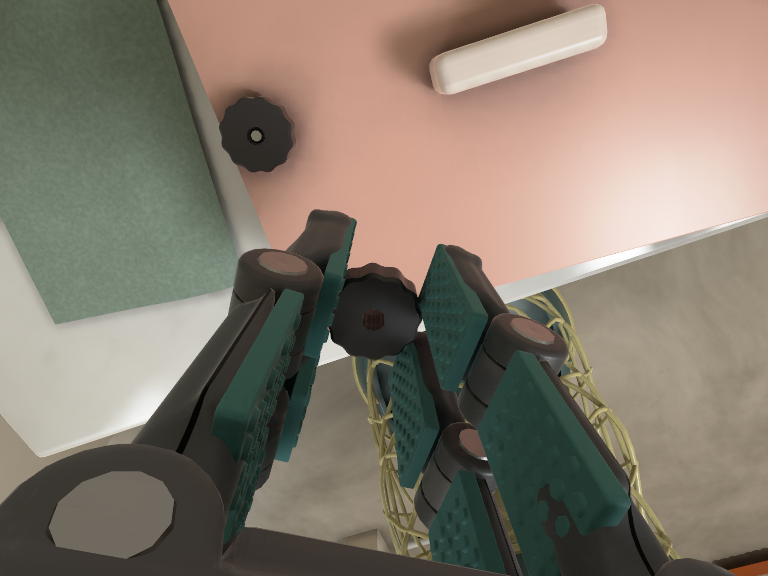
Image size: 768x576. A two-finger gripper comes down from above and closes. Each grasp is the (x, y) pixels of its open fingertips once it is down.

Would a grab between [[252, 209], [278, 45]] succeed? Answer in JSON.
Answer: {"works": true}

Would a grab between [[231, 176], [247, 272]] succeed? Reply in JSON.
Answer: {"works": false, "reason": "misses"}

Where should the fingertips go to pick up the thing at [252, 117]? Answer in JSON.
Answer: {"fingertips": [[231, 68], [289, 190]]}

